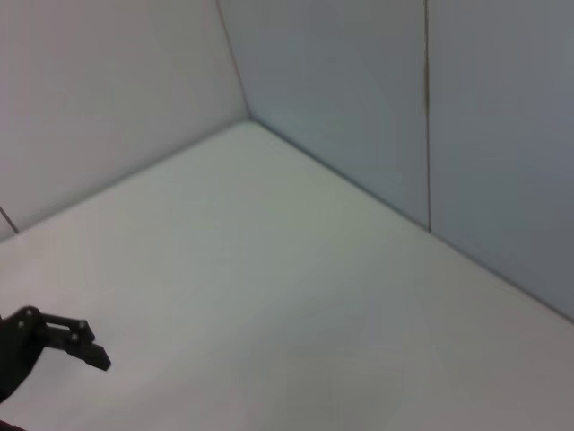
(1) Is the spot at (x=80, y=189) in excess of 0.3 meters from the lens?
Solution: yes
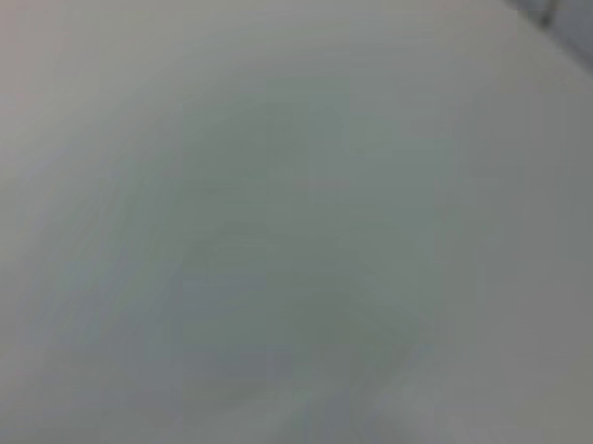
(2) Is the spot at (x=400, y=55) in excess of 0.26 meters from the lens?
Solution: yes
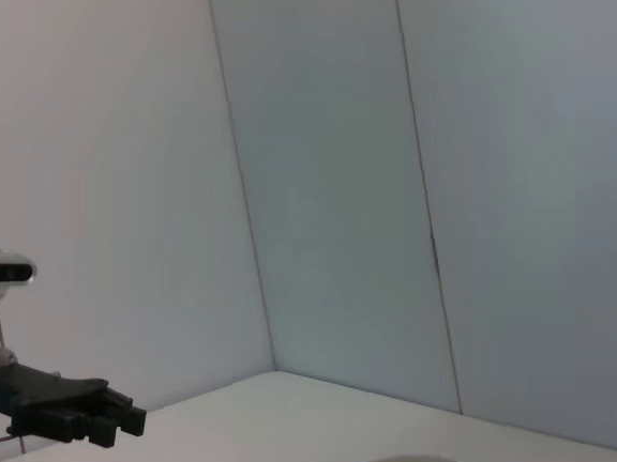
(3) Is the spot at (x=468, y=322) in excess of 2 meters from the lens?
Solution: no
